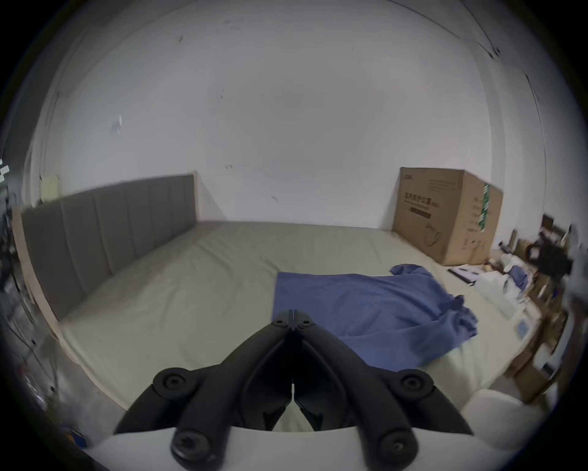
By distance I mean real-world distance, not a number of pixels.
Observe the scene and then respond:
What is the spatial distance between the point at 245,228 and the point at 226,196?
1.073ft

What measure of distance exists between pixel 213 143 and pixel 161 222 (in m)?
0.67

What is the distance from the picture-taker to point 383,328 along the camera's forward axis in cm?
35.8

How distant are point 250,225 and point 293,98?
0.92m

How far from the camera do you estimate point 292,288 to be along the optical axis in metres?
0.51

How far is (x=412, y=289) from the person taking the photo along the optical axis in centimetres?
50.3

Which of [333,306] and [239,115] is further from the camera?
[239,115]

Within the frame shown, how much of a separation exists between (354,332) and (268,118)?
124.5 cm

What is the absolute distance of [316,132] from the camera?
40.48 inches

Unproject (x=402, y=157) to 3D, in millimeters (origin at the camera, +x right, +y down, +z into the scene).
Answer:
(816, -591, 1062)

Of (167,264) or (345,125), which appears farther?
(345,125)

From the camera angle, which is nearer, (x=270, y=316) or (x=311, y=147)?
(x=270, y=316)

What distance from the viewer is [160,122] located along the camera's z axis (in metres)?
0.93

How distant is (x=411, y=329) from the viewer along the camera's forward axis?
337mm

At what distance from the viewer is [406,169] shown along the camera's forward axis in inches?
40.72

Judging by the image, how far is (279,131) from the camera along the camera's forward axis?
102.8 cm

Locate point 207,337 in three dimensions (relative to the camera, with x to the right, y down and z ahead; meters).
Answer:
(-0.190, 0.221, 0.308)

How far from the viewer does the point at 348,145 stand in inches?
41.46

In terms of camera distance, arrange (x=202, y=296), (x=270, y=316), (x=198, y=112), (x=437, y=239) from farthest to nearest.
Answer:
(x=198, y=112), (x=437, y=239), (x=202, y=296), (x=270, y=316)

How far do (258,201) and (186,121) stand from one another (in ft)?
2.85

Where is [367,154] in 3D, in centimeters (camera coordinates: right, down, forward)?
(51.8, -57.6, 106.9)

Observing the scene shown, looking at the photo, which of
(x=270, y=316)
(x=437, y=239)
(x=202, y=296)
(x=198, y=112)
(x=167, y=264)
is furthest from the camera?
(x=198, y=112)

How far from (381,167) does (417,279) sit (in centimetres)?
88.2
